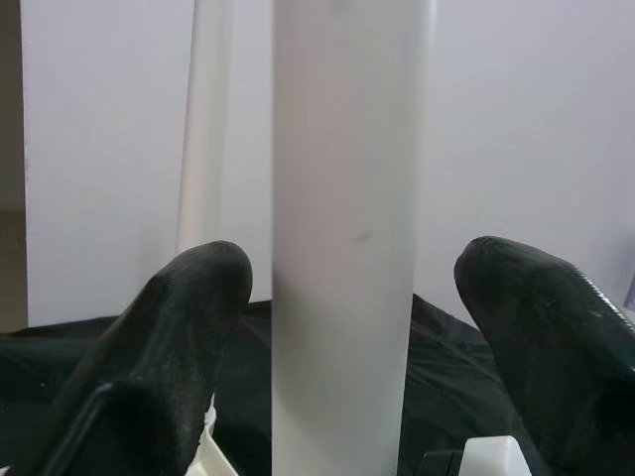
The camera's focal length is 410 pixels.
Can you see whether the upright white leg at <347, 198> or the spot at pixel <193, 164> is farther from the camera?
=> spot at pixel <193, 164>
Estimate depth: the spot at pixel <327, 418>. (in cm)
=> 9.5
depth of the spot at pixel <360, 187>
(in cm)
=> 8.4
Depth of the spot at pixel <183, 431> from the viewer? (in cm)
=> 6.2
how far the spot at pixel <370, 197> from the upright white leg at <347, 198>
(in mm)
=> 5
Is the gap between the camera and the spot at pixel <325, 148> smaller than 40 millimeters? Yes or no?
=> No.
